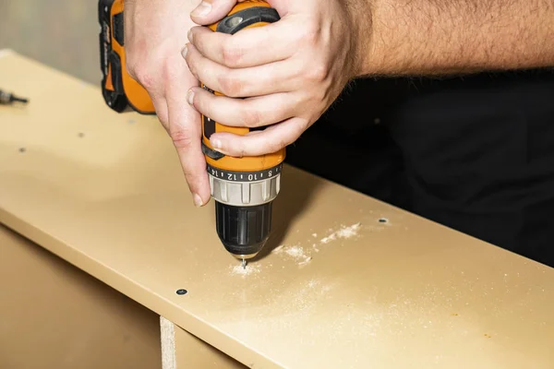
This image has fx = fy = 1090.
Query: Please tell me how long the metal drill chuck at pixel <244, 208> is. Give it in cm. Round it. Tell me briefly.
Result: The overall length of the metal drill chuck at pixel <244, 208> works out to 7 cm.
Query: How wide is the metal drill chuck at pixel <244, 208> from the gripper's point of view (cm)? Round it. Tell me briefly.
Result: The real-world width of the metal drill chuck at pixel <244, 208> is close to 4 cm.
